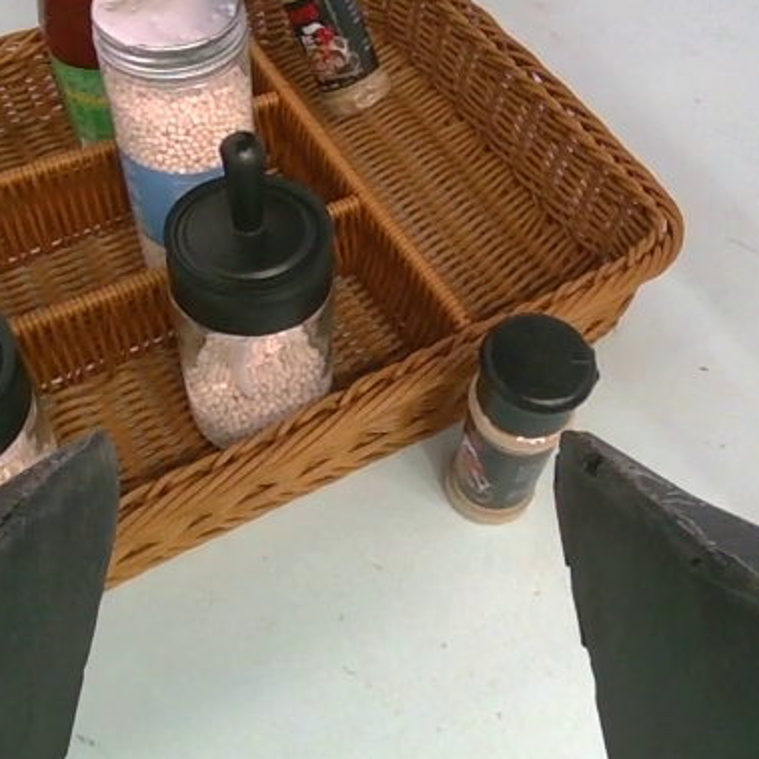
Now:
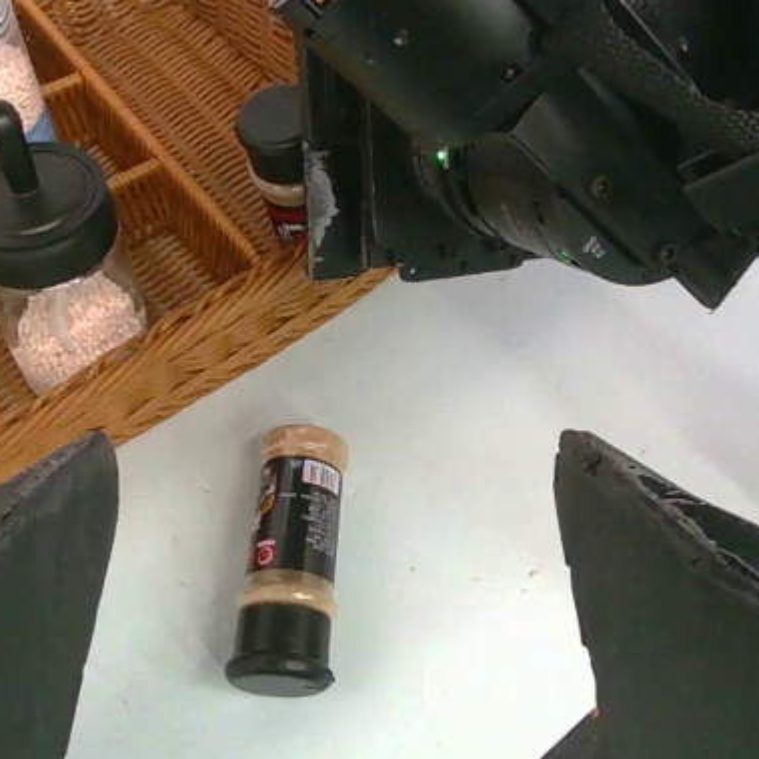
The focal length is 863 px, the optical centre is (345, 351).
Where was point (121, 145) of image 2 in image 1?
[308, 172]
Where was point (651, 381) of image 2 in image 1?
out of view
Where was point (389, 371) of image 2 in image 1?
hidden
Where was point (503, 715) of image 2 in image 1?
out of view
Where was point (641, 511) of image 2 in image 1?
on the gripper
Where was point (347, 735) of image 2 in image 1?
out of view
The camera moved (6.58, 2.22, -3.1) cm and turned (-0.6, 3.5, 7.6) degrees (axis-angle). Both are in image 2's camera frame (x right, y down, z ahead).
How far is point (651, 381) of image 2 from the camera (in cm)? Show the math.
Match in image 1: out of view, so can't triangulate
Depth: about 43.2 cm
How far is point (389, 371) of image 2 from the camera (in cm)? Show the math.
Match in image 1: hidden, so can't triangulate
Depth: about 43.3 cm
